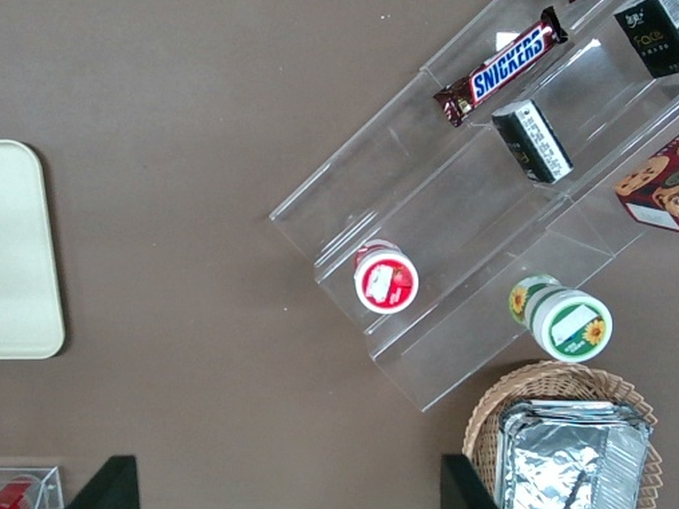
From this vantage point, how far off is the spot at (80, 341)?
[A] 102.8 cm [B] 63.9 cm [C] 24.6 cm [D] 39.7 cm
B
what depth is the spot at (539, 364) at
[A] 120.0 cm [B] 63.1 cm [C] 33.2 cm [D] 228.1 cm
B
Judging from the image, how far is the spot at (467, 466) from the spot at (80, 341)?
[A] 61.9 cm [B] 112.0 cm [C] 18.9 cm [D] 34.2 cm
A
